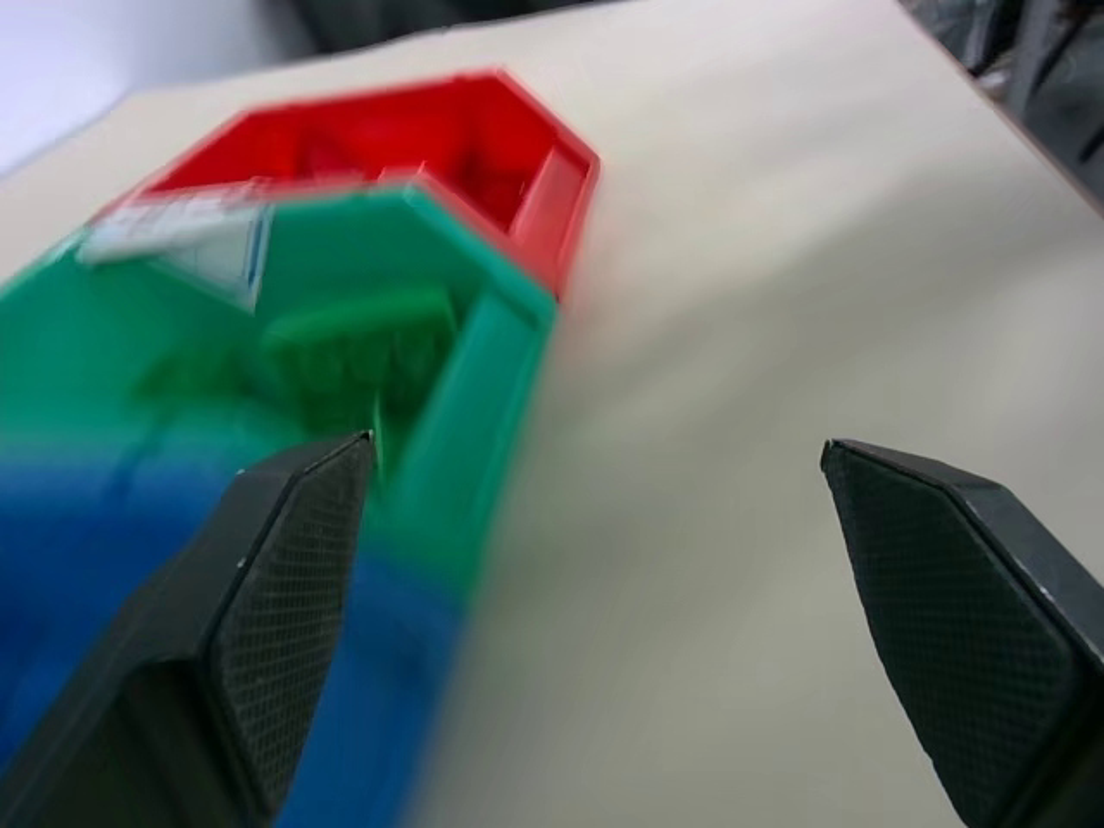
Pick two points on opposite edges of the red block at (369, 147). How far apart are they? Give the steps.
Real span ~ 18.4 cm
Opposite edges: (237, 117), (590, 198)
Apparent span = sqrt((590 - 237)**2 + (198 - 117)**2) = 362 px
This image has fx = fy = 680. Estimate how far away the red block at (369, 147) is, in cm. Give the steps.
Distance from the camera = focal length * real span / apparent span = 680 * 18.4 / 362 = 34.6 cm
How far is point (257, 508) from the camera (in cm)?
7.0
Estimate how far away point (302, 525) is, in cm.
7.4
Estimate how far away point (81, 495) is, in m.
0.144
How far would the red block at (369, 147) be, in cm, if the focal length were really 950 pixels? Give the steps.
Distance from the camera = focal length * real span / apparent span = 950 * 18.4 / 362 = 48.3 cm
